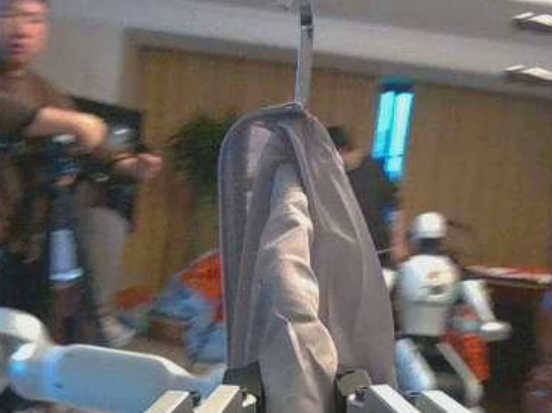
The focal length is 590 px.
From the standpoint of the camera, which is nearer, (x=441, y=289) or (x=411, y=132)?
(x=441, y=289)

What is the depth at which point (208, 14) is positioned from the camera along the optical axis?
4.384 metres

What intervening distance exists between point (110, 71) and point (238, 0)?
106.3cm

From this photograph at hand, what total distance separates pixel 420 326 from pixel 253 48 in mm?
2637

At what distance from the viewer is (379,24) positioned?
14.467ft

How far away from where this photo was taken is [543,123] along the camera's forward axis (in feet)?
16.966

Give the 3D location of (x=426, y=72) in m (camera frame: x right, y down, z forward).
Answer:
(1.180, -1.047, 4.731)

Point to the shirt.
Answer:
[295,256]

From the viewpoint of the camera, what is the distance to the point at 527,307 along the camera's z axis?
3.227 m

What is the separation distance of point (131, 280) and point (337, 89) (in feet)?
7.608

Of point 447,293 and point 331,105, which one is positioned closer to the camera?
point 447,293

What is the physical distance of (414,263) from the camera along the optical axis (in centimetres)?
284.7

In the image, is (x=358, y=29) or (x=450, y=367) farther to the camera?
(x=358, y=29)

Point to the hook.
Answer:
(301, 18)

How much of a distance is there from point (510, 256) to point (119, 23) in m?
3.734

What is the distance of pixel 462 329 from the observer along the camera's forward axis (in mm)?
2893

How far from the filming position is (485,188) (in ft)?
16.978

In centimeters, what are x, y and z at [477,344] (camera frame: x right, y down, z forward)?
(97.2, 67.0, 281.8)

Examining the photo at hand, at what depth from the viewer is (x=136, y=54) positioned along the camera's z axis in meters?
4.650
